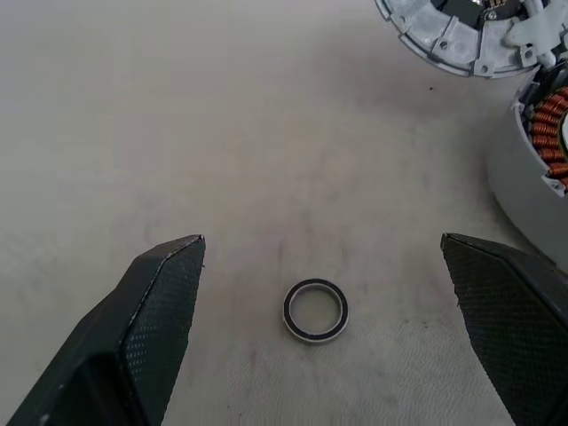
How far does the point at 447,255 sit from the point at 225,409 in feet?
0.235

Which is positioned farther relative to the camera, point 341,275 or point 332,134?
point 332,134

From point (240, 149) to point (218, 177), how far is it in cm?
1.7

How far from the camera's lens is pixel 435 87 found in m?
0.156

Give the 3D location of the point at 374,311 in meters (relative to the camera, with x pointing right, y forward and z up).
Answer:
(0.027, 0.102, -0.028)

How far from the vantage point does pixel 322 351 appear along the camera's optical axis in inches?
3.79

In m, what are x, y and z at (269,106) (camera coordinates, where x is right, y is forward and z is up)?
(-0.006, 0.156, 0.049)

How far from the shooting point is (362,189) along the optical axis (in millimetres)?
127

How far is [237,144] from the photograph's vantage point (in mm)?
145

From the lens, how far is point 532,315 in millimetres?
62

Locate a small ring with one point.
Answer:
(315, 311)

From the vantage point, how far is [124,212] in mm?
128

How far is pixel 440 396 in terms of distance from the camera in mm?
88

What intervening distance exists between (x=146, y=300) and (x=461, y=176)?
0.378ft

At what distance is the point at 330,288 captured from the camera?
0.343 ft

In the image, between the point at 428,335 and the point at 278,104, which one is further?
the point at 278,104

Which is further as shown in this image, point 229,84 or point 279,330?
point 229,84

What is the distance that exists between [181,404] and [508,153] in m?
0.120
